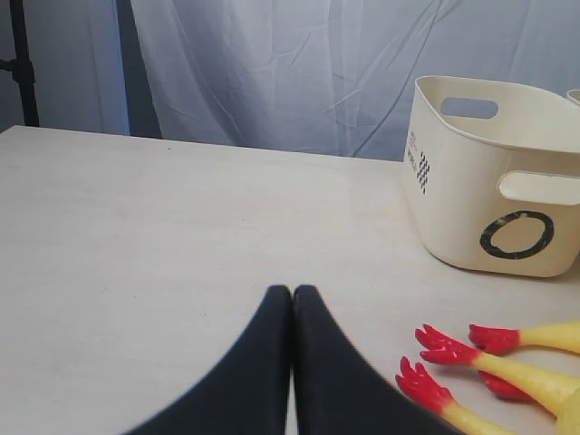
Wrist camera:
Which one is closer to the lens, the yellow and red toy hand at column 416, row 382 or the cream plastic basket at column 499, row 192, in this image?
yellow and red toy hand
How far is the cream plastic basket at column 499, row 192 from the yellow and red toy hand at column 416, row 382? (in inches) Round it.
7
